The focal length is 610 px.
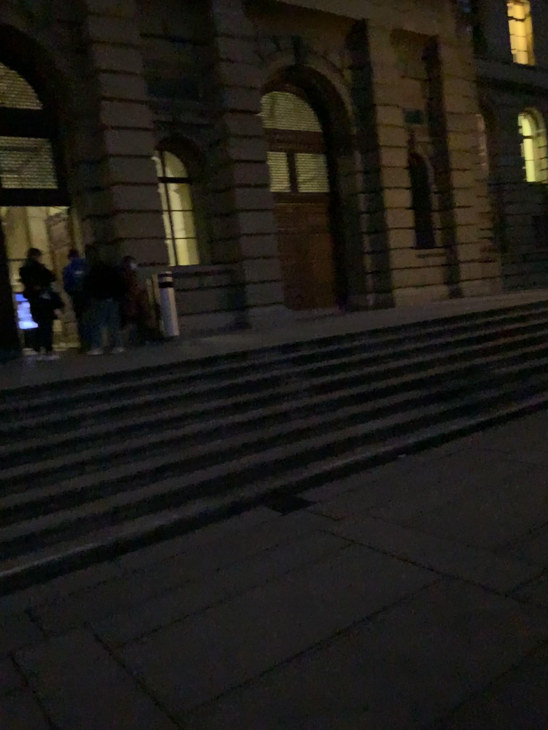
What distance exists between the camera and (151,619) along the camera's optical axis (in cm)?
327

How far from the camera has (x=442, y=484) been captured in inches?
190

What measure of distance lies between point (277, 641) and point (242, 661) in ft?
0.68

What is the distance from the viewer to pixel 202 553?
4.09m

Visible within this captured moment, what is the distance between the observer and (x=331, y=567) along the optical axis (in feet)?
12.0

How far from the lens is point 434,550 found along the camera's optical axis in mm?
3705

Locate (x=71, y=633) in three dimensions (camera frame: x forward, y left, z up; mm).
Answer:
(3221, 1065, -1462)

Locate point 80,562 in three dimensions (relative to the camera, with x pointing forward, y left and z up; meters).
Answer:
(4.14, 1.31, -1.40)

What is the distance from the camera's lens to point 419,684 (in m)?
2.47

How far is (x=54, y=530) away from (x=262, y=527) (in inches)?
60.5

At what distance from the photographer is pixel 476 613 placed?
2.94m

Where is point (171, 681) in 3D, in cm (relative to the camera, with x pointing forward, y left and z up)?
(269, 45, -144)

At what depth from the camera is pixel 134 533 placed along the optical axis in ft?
14.6

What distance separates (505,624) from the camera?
281 centimetres
